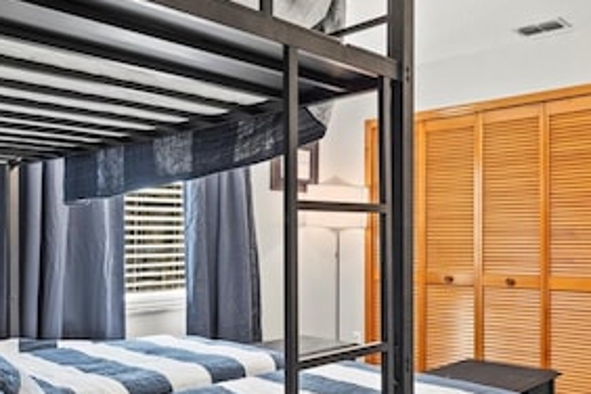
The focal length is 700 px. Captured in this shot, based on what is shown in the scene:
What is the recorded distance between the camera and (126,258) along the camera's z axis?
4.49 m

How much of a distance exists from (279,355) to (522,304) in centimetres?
190

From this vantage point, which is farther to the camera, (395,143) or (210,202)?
(210,202)

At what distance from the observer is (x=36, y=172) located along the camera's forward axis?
3731 millimetres

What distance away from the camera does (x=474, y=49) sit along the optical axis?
4614 millimetres

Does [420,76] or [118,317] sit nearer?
[118,317]

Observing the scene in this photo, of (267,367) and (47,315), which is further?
(47,315)

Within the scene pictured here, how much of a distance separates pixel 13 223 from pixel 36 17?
2.54m

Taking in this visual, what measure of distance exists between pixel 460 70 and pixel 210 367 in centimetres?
292

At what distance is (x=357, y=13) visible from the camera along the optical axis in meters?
3.90

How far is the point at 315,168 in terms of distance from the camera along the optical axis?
544cm

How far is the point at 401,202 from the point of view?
1.64 metres

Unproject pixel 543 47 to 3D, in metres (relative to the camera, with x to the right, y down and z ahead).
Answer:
(1.56, -0.93, 4.35)

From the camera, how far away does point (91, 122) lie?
94.5 inches

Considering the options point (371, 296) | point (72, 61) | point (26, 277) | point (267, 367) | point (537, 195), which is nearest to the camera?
point (72, 61)

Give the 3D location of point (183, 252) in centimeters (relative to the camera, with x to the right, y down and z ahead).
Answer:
(-76, 39, 479)

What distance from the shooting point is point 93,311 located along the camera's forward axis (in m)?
3.95

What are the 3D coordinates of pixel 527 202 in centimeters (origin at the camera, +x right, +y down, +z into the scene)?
(149, 4, 438)

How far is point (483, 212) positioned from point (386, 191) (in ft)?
10.3

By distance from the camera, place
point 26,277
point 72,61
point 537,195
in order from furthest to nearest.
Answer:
point 537,195
point 26,277
point 72,61

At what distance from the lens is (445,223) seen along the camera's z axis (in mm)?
4815

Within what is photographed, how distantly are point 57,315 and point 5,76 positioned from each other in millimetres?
2239

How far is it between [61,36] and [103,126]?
1.09 m
